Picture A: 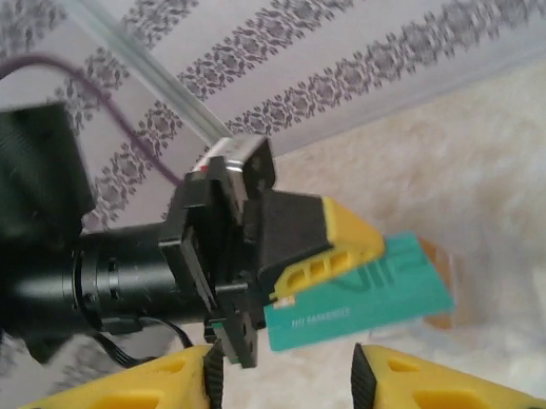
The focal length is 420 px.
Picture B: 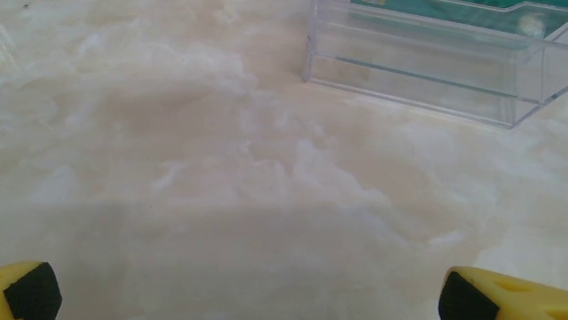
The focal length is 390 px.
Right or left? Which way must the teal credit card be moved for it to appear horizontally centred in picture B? Left
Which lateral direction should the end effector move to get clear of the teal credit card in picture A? Left
